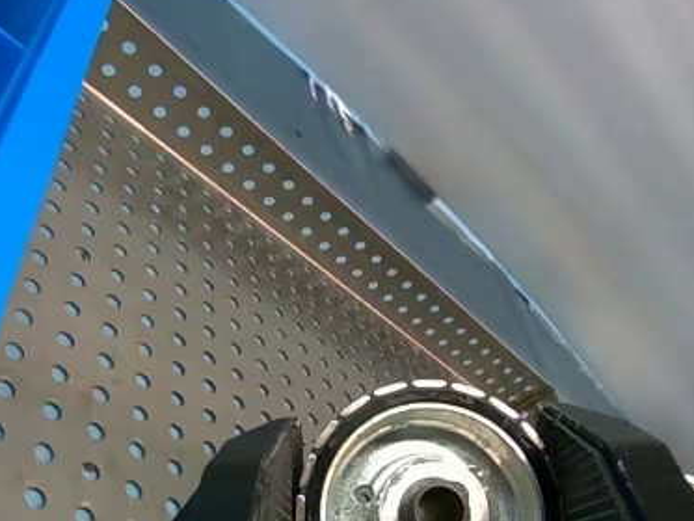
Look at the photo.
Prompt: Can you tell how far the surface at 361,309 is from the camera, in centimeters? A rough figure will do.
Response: 52 cm.

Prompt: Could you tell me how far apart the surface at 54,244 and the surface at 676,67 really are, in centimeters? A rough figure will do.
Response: 60 cm.

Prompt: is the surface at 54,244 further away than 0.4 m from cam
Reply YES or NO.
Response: NO.

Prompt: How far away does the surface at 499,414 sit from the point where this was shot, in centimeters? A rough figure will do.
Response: 10 cm.

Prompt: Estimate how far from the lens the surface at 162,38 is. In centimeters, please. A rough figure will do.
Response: 39 cm.

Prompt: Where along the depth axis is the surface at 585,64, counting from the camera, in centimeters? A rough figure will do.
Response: 69 cm.

